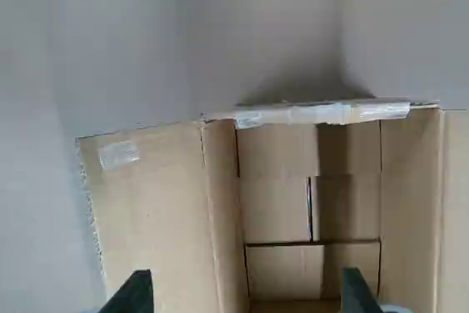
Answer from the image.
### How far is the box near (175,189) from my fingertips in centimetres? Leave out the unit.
16.5

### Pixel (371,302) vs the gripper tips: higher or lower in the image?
lower

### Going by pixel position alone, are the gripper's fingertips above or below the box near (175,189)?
below

